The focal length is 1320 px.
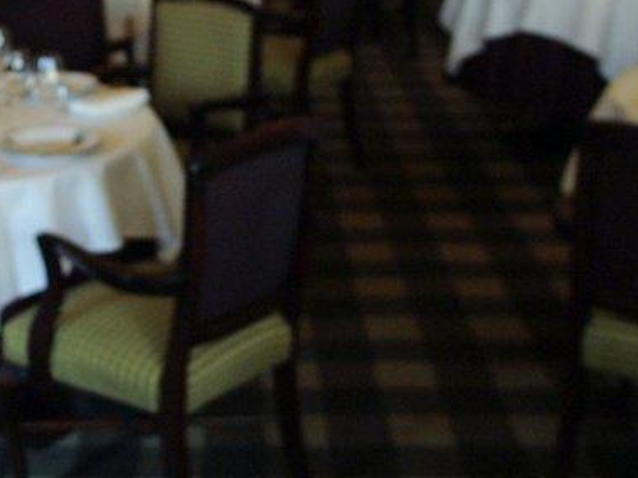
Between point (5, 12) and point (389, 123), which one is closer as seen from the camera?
point (5, 12)

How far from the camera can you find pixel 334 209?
5703mm

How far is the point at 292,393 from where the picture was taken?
3380mm

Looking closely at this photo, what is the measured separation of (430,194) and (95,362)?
9.95 ft

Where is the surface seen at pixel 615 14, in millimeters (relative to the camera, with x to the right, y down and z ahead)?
(1270, -978, 5930)

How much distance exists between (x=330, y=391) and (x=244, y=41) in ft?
4.54

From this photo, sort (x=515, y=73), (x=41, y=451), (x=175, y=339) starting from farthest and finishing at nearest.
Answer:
(x=515, y=73) > (x=41, y=451) > (x=175, y=339)

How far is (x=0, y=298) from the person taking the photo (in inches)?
129

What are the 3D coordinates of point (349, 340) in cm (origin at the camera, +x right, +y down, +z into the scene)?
(9, 33, 446)

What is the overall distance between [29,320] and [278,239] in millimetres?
661

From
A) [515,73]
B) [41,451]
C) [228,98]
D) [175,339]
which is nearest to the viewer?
[175,339]

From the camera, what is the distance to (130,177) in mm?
3533

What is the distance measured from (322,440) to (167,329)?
853 mm

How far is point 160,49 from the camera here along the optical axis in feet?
16.2

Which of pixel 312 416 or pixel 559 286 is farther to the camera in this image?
pixel 559 286

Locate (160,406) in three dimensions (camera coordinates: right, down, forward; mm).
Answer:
(-361, 383, 3031)

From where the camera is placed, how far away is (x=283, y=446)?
3.50m

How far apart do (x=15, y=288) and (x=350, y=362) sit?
1.36m

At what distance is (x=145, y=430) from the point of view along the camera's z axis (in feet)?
10.3

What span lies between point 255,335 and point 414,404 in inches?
38.1

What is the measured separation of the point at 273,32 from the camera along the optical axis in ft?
21.9

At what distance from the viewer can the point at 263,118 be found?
498 cm

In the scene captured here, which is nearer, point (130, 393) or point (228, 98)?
point (130, 393)
